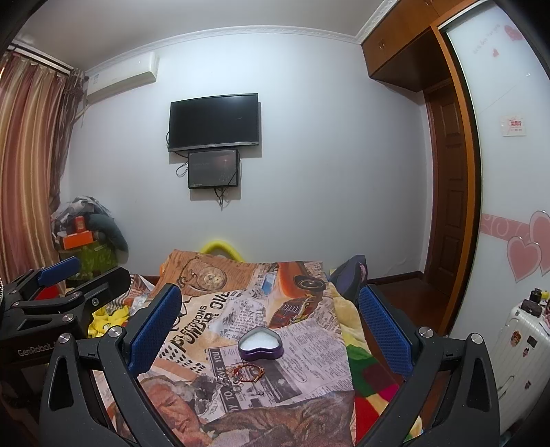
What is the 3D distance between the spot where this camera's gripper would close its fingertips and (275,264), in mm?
977

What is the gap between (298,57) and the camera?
56.21 inches

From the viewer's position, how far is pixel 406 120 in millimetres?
1569

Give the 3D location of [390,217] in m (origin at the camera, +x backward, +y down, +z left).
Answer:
(-1.733, -0.093, -1.132)

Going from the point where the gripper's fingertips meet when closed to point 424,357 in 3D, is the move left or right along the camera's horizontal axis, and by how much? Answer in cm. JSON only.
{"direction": "right", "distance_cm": 5.8}

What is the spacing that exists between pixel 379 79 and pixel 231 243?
6.828 ft

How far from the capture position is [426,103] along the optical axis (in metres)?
1.430

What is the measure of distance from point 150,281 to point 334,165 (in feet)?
5.156

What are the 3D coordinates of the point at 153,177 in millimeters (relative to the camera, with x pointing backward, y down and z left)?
(-1556, -416, 958)

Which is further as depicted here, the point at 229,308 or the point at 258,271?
the point at 258,271

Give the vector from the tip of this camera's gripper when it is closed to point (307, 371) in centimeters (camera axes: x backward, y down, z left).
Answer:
(-22.1, 25.0, -7.8)

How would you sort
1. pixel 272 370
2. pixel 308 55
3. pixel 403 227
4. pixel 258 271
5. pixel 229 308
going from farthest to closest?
pixel 403 227
pixel 308 55
pixel 258 271
pixel 229 308
pixel 272 370

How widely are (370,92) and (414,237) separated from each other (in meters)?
1.481

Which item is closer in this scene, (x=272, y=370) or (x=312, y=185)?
(x=272, y=370)

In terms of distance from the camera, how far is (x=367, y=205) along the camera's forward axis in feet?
5.564

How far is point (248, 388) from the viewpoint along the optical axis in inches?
12.26

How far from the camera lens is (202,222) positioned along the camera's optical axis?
5.401ft

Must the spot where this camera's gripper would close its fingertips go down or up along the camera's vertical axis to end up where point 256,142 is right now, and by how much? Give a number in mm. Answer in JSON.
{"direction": "up", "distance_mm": 672}

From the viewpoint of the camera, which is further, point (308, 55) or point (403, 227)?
point (403, 227)

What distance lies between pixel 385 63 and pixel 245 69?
3.932ft

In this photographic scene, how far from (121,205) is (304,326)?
1.818 meters

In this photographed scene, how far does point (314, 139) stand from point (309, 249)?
0.904 meters

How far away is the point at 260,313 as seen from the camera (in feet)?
1.865

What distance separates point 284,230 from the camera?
1.693 m

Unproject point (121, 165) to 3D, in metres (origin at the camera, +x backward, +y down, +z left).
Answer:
(-1.509, -0.553, 1.310)

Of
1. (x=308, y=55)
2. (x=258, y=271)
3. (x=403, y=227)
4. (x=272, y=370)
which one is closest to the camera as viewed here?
(x=272, y=370)

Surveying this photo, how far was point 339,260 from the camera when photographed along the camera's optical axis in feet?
5.810
